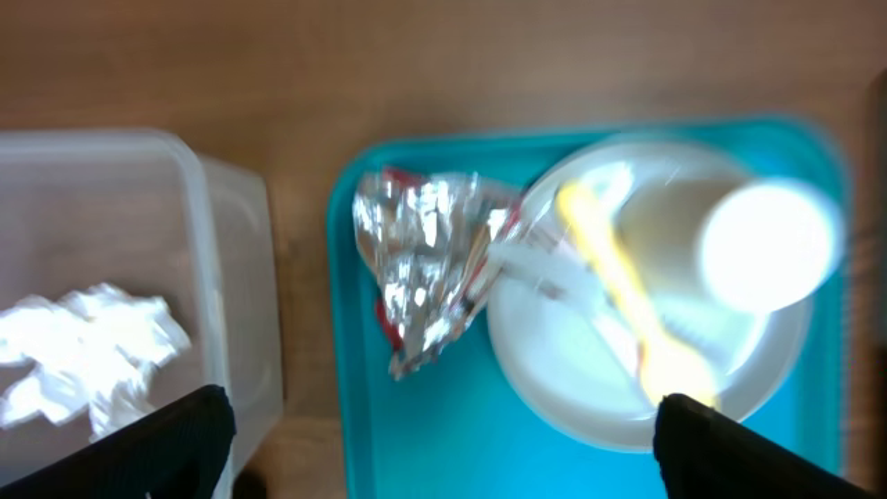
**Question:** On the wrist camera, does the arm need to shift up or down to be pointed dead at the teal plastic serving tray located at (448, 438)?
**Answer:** down

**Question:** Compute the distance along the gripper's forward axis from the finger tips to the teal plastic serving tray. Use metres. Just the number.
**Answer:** 0.14

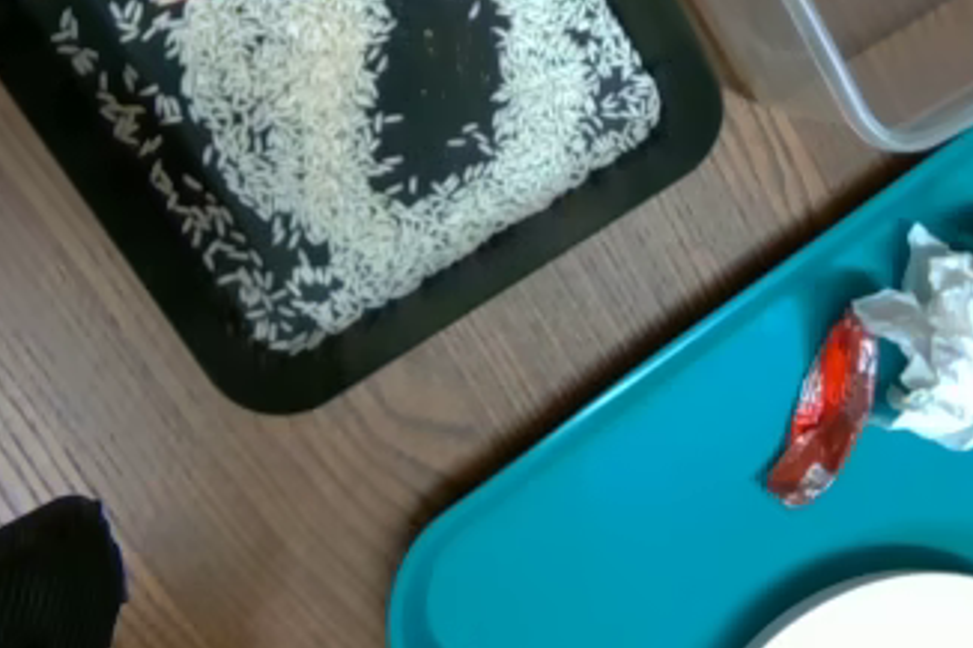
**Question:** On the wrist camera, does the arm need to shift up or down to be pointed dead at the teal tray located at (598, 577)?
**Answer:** down

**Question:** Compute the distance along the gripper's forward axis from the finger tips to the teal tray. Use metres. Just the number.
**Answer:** 0.20

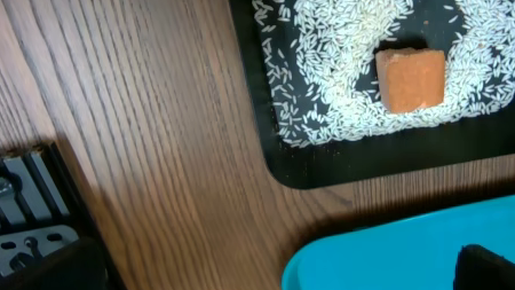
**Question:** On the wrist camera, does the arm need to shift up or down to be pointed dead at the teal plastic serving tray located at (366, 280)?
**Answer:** down

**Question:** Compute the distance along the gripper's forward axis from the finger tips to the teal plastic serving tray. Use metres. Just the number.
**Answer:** 0.16

